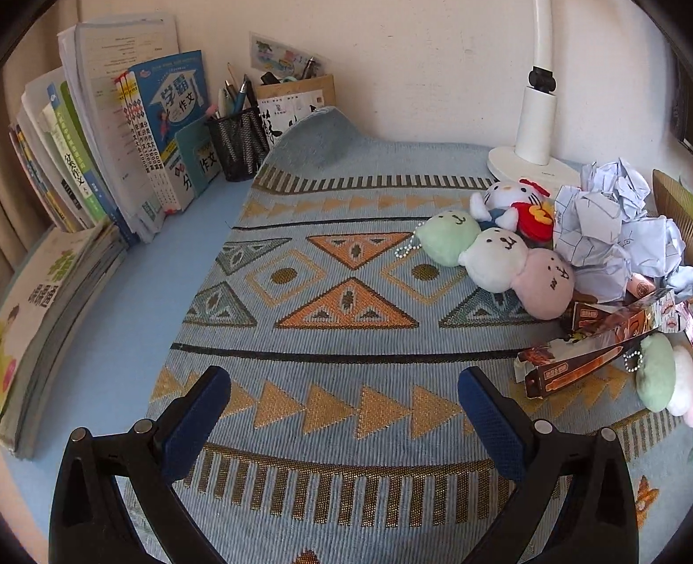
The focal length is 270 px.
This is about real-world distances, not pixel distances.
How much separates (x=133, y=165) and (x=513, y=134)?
0.515m

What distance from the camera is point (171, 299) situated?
19.5 centimetres

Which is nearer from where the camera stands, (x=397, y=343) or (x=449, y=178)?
(x=397, y=343)

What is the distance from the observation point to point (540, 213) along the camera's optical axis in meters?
0.155

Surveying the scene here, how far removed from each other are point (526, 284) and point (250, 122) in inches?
13.70

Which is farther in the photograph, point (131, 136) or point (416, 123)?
point (416, 123)

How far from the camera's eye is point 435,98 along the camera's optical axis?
30.1cm

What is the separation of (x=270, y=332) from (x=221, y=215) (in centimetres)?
18.5

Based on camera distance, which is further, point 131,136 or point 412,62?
point 412,62

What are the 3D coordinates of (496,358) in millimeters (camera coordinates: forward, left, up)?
(132, -84, -43)

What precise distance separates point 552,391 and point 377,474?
0.315 feet

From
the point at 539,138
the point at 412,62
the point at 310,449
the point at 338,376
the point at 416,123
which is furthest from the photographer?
the point at 416,123

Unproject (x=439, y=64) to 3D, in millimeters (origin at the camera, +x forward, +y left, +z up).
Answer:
(261, -125, 291)

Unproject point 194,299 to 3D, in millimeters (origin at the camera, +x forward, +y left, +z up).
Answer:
(189, 118, -13)

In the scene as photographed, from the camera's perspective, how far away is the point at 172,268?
0.225m

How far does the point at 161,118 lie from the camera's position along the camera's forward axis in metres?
0.226

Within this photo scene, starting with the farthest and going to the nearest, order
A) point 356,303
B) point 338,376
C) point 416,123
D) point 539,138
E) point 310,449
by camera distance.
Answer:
point 416,123
point 539,138
point 356,303
point 338,376
point 310,449

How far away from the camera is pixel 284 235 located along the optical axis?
0.231 meters

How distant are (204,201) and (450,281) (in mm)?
314

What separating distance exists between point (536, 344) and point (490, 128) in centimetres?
33.6

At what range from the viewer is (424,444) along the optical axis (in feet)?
0.354

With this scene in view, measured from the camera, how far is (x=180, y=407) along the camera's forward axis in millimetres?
69

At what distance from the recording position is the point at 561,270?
0.126 metres
